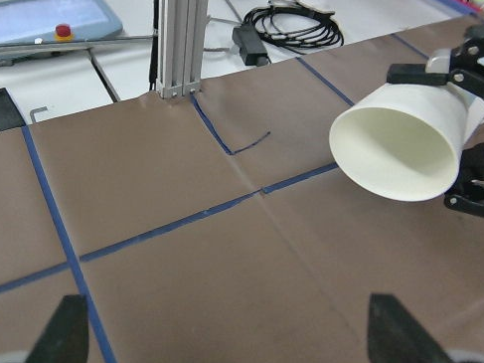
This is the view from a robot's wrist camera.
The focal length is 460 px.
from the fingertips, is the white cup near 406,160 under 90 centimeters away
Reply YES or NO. YES.
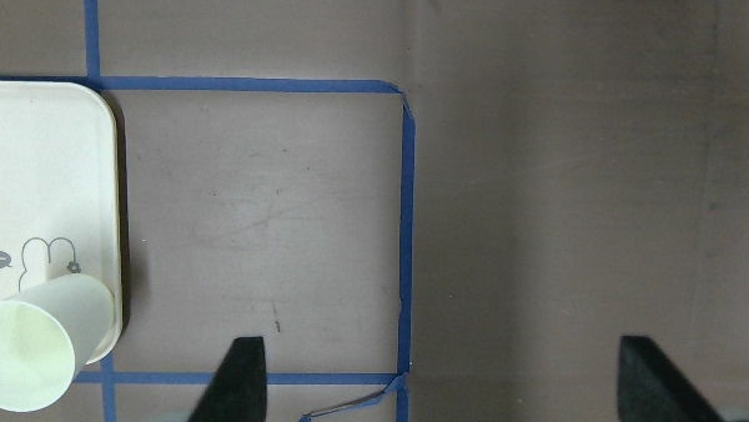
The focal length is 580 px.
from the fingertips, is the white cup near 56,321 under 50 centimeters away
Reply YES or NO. YES.
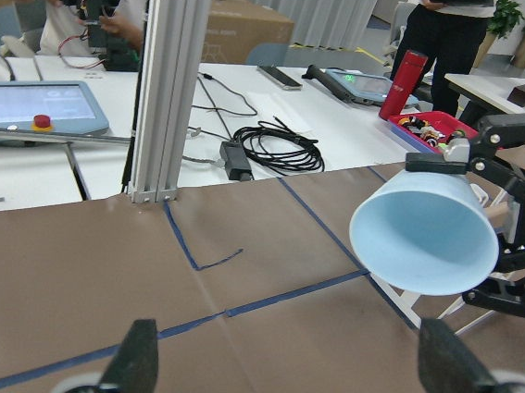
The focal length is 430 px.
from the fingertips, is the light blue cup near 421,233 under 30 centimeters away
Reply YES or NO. YES.
